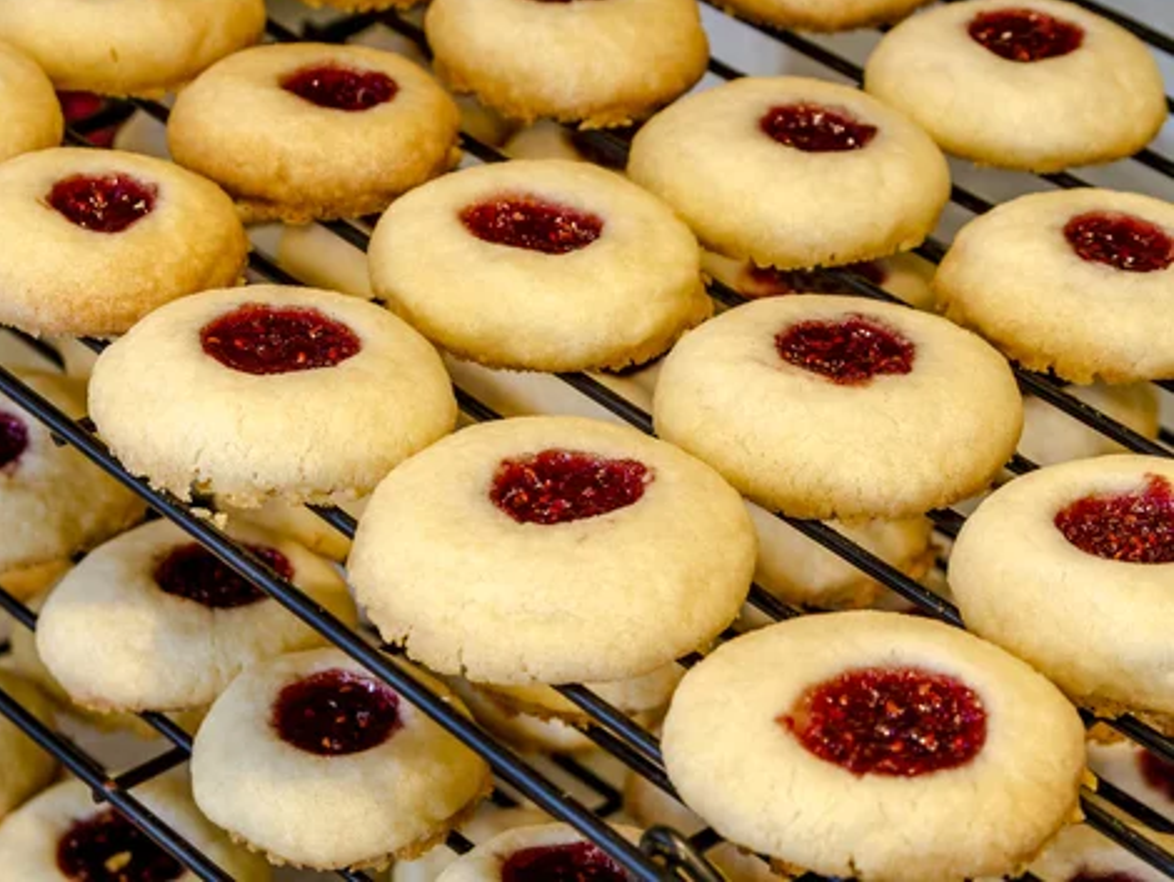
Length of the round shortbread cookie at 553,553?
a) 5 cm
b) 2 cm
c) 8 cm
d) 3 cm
a)
